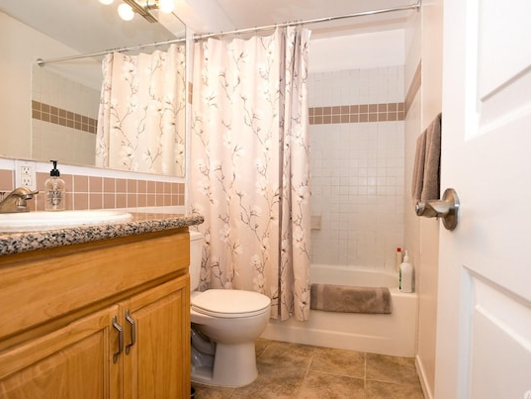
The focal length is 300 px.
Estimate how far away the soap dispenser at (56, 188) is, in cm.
117.1
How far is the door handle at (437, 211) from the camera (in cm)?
52.8
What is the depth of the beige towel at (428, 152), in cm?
120.3
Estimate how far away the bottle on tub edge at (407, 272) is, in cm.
193.6
